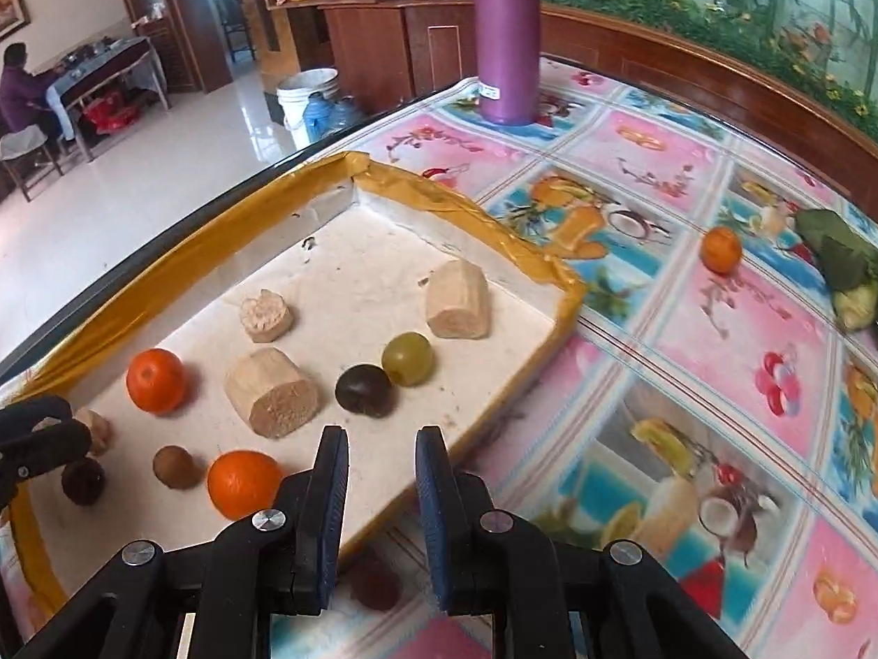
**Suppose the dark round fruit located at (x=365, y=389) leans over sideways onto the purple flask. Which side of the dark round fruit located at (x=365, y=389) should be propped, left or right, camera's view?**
right

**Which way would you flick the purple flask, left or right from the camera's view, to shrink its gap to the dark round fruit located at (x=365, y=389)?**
left

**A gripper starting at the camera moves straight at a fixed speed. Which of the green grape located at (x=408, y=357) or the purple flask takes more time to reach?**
the purple flask

